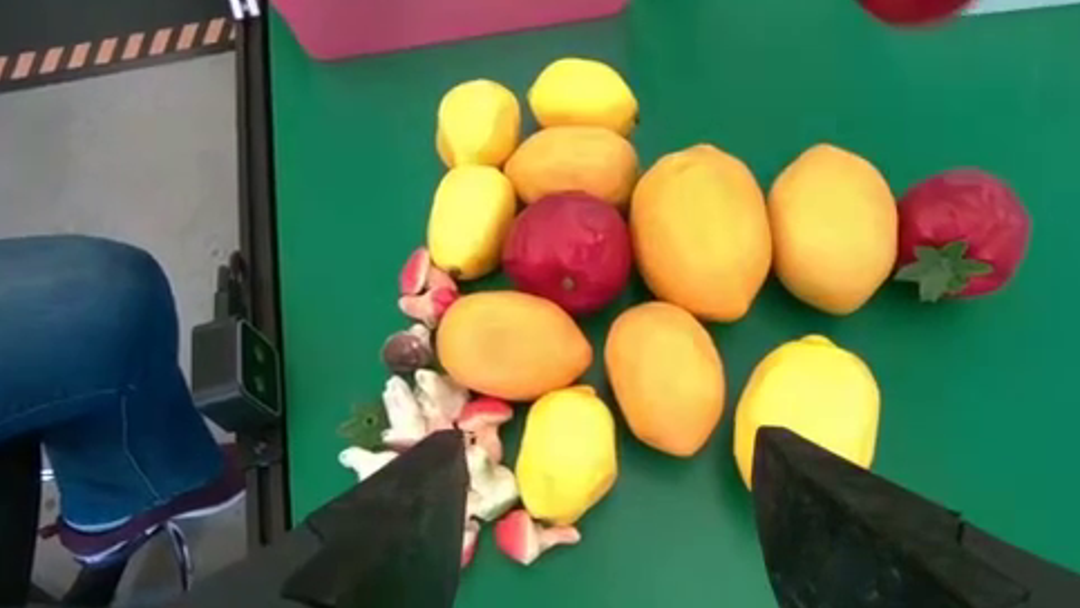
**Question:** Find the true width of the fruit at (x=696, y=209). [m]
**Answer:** roughly 0.071 m

